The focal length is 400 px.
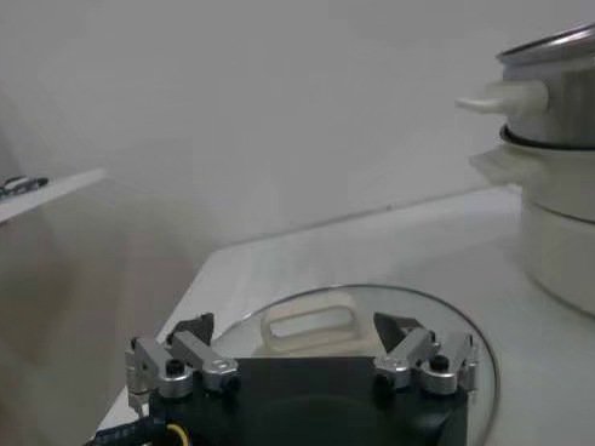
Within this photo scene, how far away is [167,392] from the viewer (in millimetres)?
156

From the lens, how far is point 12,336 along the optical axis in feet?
2.822

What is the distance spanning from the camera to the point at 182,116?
681 millimetres

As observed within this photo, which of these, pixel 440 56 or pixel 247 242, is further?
pixel 247 242

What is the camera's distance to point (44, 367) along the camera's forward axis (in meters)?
0.882

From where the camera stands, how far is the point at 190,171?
71.2 centimetres

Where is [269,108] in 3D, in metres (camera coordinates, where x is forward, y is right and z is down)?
(0.671, -0.048, -0.193)

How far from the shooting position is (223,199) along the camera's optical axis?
72.6cm

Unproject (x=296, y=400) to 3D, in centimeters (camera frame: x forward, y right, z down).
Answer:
(15.0, -0.1, 6.7)

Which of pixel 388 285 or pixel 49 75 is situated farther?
pixel 49 75

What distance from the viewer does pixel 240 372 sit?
0.172 meters

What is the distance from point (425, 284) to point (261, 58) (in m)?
0.435

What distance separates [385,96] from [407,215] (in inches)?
7.74

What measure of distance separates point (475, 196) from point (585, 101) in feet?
1.323

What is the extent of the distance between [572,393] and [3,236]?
0.942 m

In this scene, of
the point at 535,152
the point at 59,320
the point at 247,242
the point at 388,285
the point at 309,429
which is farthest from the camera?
the point at 59,320

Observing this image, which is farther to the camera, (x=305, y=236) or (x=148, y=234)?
(x=148, y=234)

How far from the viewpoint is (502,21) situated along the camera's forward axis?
61.2cm

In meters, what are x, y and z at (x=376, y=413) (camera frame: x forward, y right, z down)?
(0.141, 0.028, 0.067)

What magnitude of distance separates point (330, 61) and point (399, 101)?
0.129m

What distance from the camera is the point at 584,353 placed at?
12.20 inches

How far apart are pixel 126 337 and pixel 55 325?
166mm

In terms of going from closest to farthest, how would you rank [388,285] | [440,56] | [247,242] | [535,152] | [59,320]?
[535,152] < [388,285] < [440,56] < [247,242] < [59,320]
